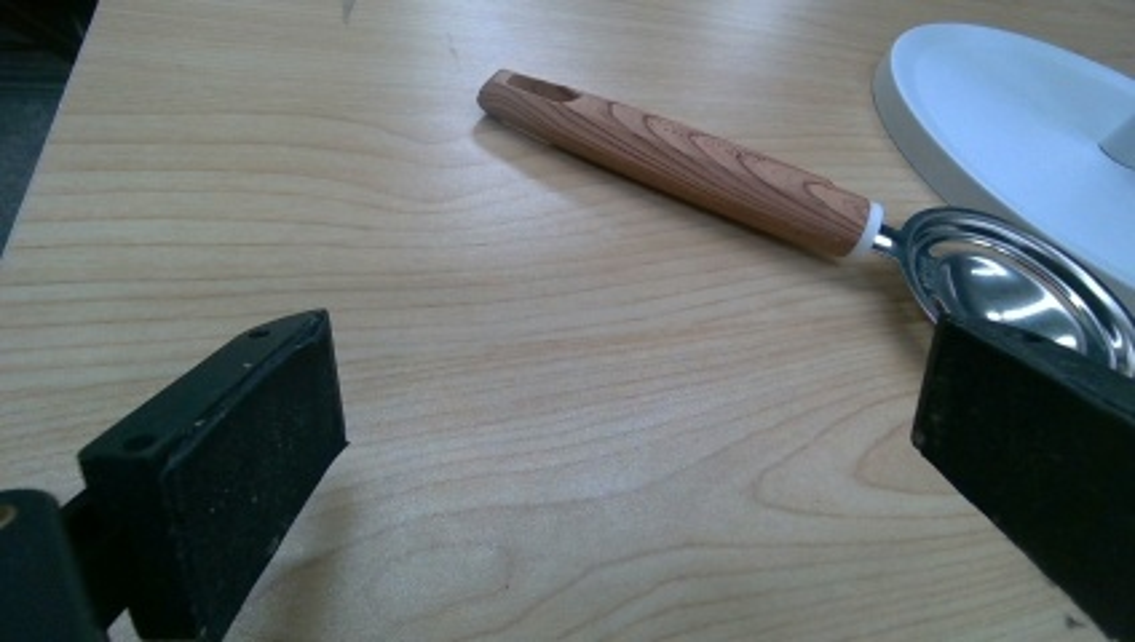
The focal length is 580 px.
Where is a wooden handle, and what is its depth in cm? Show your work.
Position in the image: (750, 188)
Edges: (483, 85), (870, 234)
Size in pixels = sqrt((870 - 483)^2 + (234 - 85)^2) = 415 px
Actual size: about 11.9 cm
Distance from the camera = focal length * actual size / size in pixels = 580 * 11.9 / 415 = 16.6 cm
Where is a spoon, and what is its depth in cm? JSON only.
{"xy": [983, 271], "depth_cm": 17.0}
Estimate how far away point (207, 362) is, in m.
0.07
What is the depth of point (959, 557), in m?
0.12
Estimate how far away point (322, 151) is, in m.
0.16
